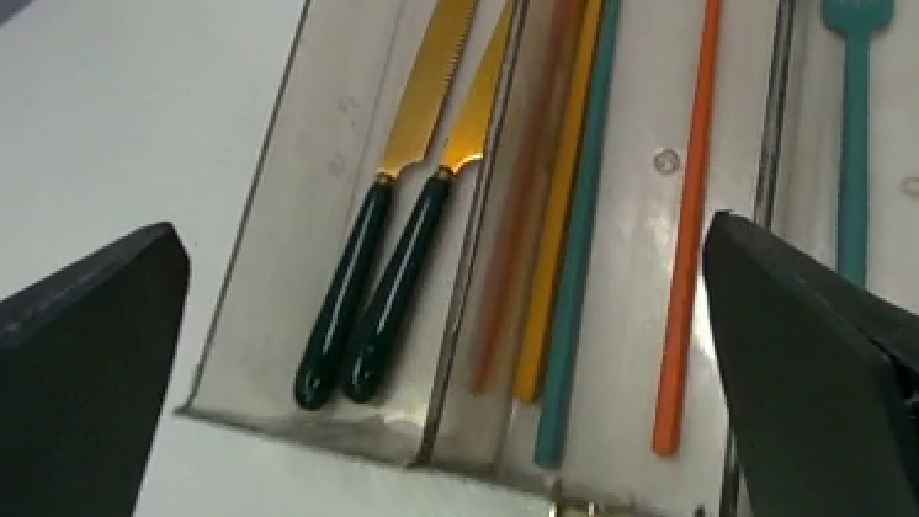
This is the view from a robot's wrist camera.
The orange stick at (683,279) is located 18 cm from the end effector's fingertips.
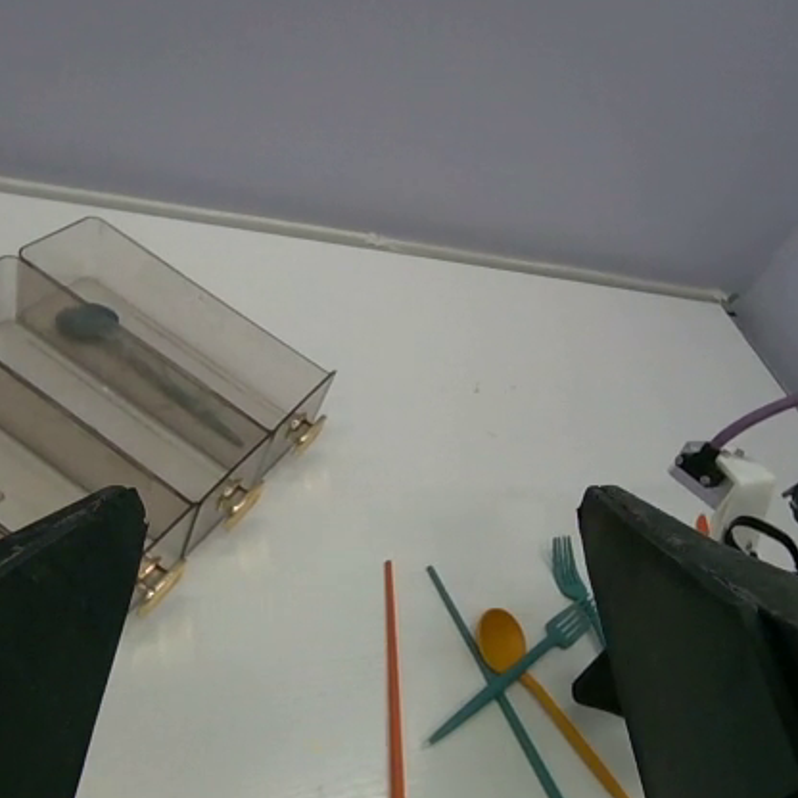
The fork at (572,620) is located 45 cm from the end effector's fingertips.
